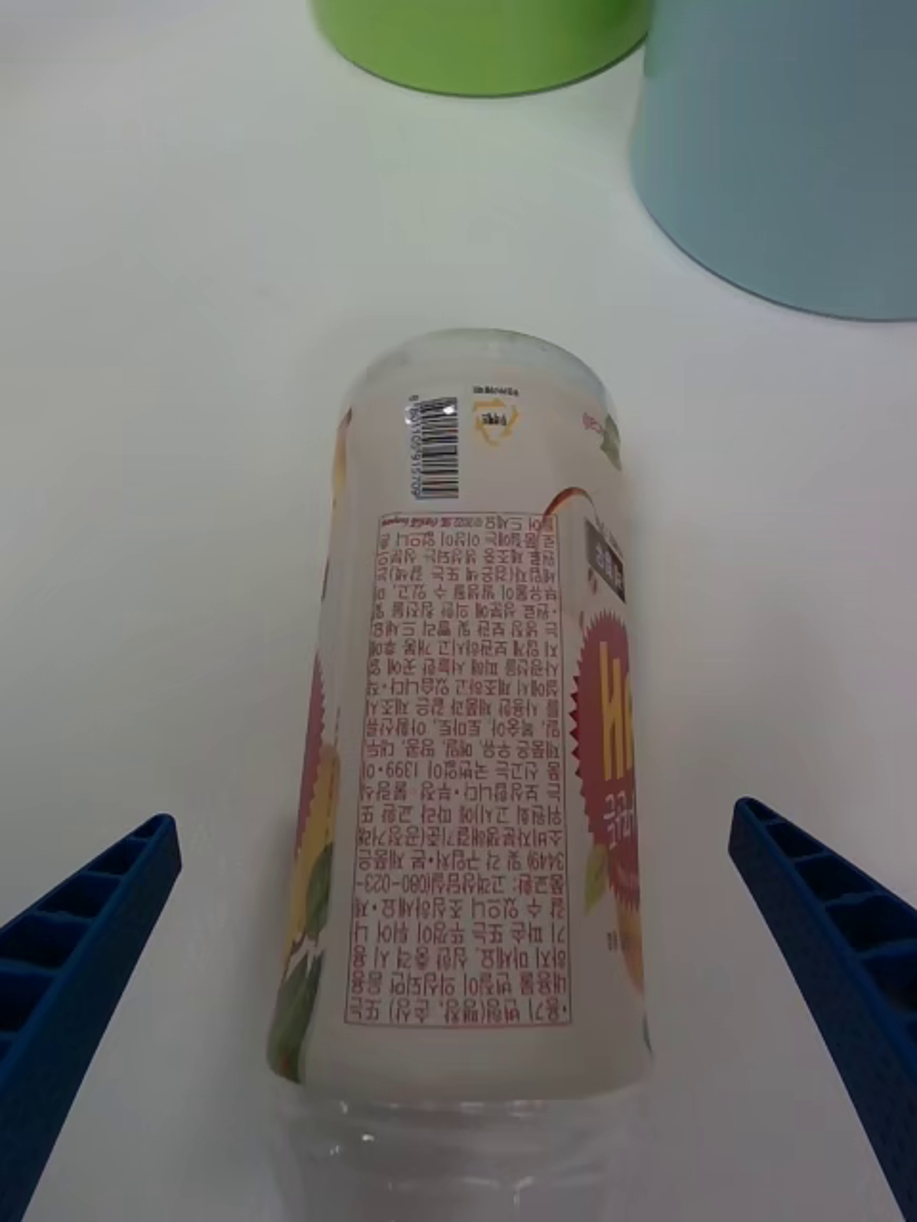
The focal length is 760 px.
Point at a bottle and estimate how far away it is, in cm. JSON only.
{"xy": [463, 961], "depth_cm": 11.3}
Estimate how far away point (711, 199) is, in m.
0.230
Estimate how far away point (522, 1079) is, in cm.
10.8
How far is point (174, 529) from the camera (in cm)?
21.9
